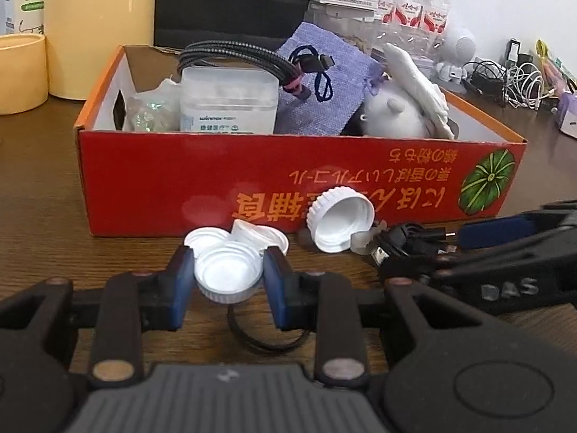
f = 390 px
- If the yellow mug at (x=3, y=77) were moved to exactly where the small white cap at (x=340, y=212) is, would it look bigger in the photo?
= yes
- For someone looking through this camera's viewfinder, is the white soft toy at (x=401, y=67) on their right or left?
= right
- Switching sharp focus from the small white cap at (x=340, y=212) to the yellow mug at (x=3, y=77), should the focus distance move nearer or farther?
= farther
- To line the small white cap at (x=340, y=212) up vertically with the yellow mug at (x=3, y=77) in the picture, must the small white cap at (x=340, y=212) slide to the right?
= no
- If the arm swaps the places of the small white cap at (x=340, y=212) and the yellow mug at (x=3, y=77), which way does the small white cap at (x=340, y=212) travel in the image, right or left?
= left
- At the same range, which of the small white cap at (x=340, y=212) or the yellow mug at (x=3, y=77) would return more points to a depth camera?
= the yellow mug
